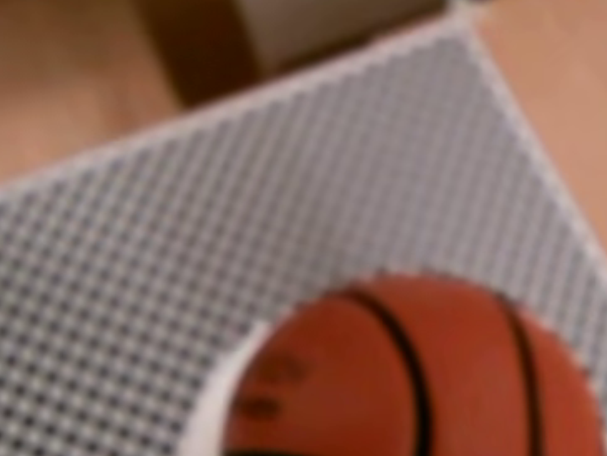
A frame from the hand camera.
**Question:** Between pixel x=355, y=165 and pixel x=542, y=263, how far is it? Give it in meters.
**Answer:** About 0.100 meters

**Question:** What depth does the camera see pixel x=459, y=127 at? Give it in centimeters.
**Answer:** About 27.7 centimeters

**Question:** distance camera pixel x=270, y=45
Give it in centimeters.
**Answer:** About 48.3 centimeters

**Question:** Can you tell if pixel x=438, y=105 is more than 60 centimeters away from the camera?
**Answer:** Nope

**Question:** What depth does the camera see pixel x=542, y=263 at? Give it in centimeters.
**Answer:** About 25.7 centimeters

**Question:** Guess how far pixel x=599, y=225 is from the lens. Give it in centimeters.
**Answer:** About 26.2 centimeters

